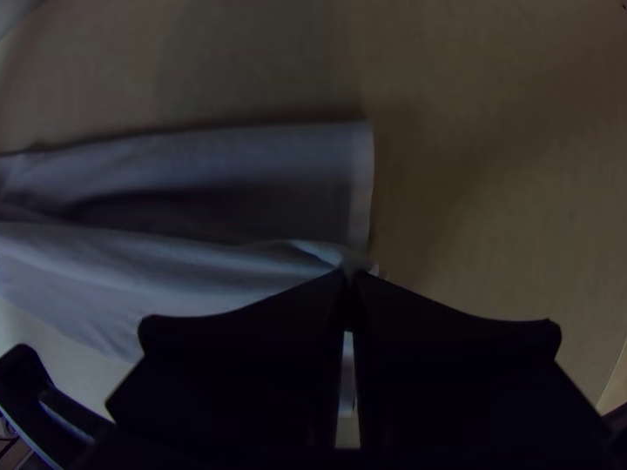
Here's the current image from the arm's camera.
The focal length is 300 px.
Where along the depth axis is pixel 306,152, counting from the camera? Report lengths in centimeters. 14 centimeters
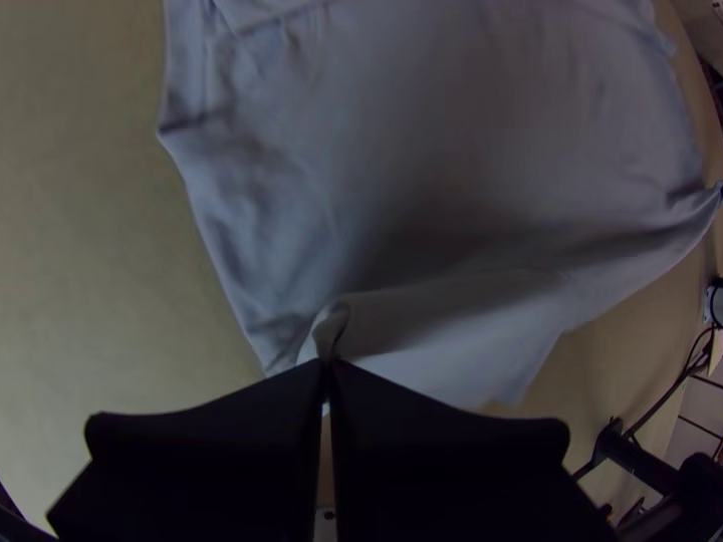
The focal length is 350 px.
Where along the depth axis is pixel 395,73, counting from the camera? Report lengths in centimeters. 19 centimeters
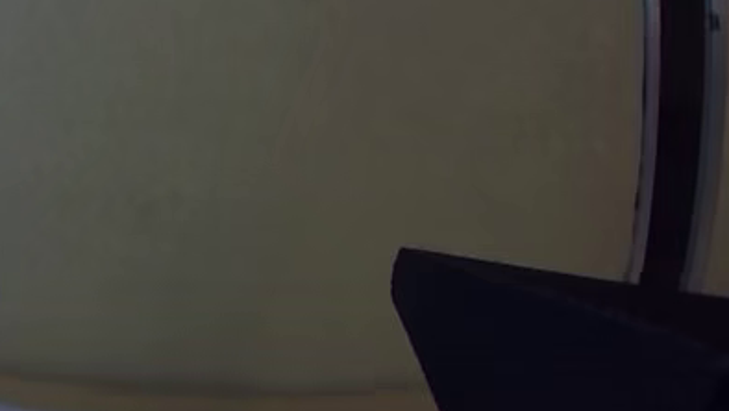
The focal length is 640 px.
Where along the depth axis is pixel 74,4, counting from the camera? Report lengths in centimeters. 50 centimeters
